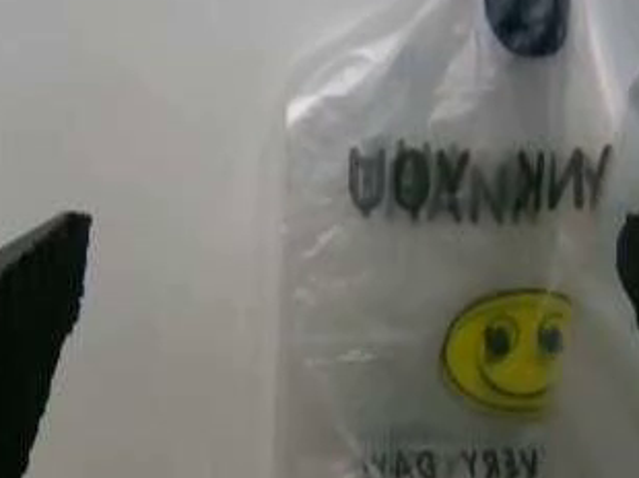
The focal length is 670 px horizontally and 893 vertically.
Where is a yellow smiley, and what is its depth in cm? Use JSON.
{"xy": [501, 345], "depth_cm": 44.7}
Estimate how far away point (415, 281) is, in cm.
43.7
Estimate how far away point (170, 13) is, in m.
0.418
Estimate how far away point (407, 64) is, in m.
0.432
